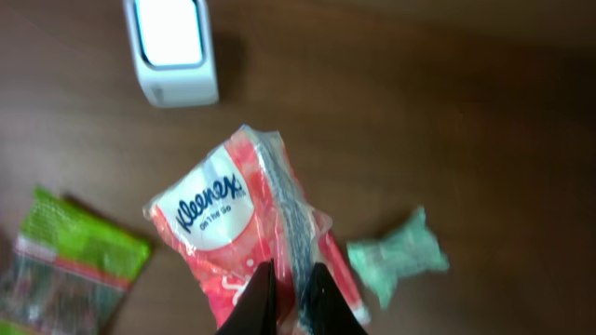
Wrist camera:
Query: What's the z-distance of point (31, 87) from the camera? Answer in a sentence.
Result: As far as I can tell, point (31, 87) is 382 millimetres from the camera.
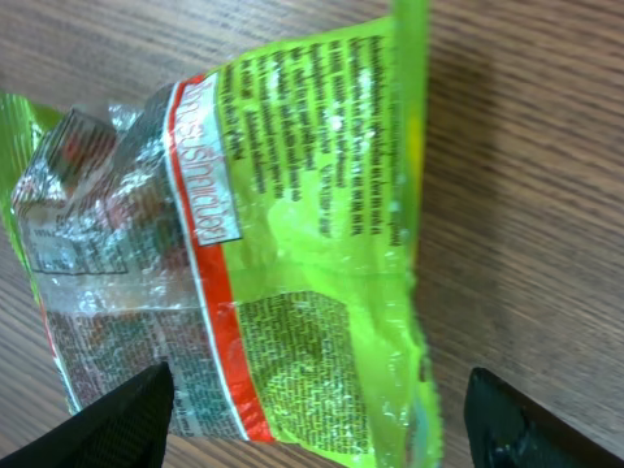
Query: What's the z-distance of point (272, 404) from the camera? Answer in a sentence.
Result: As far as I can tell, point (272, 404) is 137 millimetres from the camera.
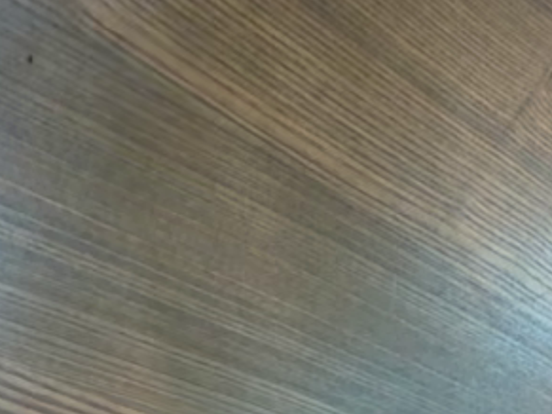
Query: What's the z-distance of point (477, 272) from the camera? Answer in a sentence.
Result: As far as I can tell, point (477, 272) is 262 millimetres from the camera.
